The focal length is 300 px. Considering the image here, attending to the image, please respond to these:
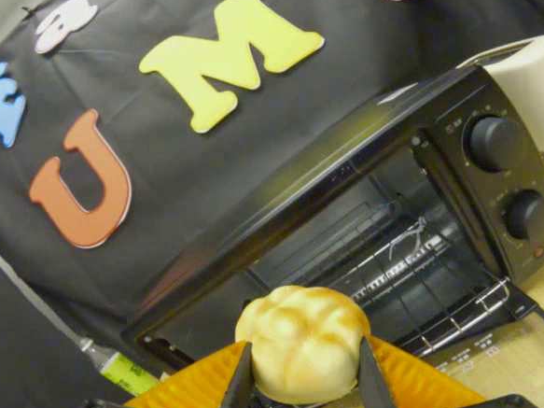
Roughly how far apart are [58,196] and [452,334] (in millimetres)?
833

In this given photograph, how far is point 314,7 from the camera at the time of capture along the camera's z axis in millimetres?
550

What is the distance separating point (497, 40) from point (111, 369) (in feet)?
3.877

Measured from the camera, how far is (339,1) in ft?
1.762

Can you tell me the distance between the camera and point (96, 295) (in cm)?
63.4

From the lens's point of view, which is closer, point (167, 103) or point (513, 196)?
point (513, 196)

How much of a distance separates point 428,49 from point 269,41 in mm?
362

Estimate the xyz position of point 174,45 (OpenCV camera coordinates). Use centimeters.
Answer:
(-24.5, -43.9, 59.8)

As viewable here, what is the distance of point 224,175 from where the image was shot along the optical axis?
592mm

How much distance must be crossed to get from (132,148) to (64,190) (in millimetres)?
236

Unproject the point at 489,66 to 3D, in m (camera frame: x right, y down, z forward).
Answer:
(0.207, -0.164, 0.207)

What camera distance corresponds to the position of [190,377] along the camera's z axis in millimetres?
96

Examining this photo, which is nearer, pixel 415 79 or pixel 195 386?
pixel 195 386

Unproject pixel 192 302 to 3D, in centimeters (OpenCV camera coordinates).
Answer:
(-5.3, 7.2, 18.0)

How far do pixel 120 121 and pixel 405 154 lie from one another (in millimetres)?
653

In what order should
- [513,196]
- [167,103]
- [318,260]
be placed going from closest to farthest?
[513,196], [318,260], [167,103]

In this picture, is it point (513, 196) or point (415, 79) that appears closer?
point (513, 196)

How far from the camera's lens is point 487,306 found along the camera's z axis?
0.148 m

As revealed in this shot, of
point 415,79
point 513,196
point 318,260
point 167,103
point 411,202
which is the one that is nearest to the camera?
point 513,196

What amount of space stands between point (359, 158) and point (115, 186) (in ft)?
2.009

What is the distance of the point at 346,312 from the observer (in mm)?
138

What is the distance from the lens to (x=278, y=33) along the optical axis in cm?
56.7

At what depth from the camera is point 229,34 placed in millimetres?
582
